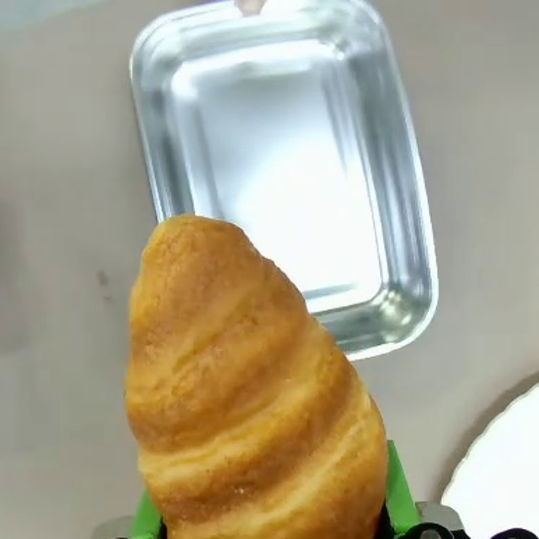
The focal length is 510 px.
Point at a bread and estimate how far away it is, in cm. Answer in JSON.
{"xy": [255, 421], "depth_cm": 10.3}
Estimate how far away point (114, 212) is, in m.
0.291
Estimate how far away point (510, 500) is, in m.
0.331
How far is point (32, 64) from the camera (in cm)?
26.8
